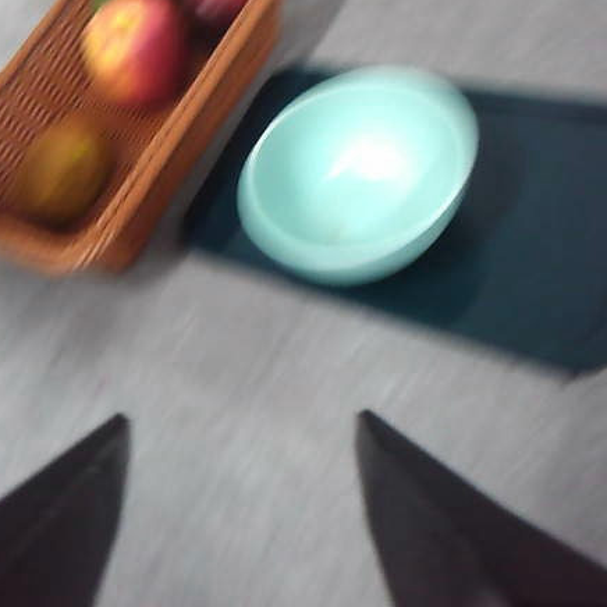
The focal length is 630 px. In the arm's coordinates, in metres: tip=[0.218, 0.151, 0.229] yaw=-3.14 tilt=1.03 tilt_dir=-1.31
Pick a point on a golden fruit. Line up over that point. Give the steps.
Golden fruit: at (66, 169)
Going straight down, the gripper lands at: (419, 594)
Error right in the image ≈ -0.186 m
Error up in the image ≈ 0.262 m
Image right, in the arm's axes = (cos(yaw), sin(yaw)) = (cos(-3.14), sin(-3.14)) = (-1.000, -0.002)
Image up, in the arm's axes = (-sin(yaw), cos(yaw)) = (0.002, -1.000)
Move = error right * image right + error up * image up = -0.186 * (-1.000, -0.002) + 0.262 * (0.002, -1.000) = (0.187, -0.262) m
New position = tip + move = (0.218, 0.151) + (0.187, -0.262) = (0.405, -0.111) m
Length of the move = sqrt(0.187^2 + (-0.262)^2) = 0.322 m
Lined up already (within 0.02 m)? 0.322 >= 0.02, so no
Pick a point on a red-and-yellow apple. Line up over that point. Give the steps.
Red-and-yellow apple: at (135, 43)
Going straight down, the gripper lands at: (419, 594)
Error right in the image ≈ -0.125 m
Error up in the image ≈ 0.338 m
Image right, in the arm's axes = (cos(yaw), sin(yaw)) = (cos(-3.14), sin(-3.14)) = (-1.000, -0.002)
Image up, in the arm's axes = (-sin(yaw), cos(yaw)) = (0.002, -1.000)
Move = error right * image right + error up * image up = -0.125 * (-1.000, -0.002) + 0.338 * (0.002, -1.000) = (0.126, -0.338) m
New position = tip + move = (0.218, 0.151) + (0.126, -0.338) = (0.344, -0.187) m
Length of the move = sqrt(0.126^2 + (-0.338)^2) = 0.361 m
Lined up already (within 0.02 m)? 0.361 >= 0.02, so no
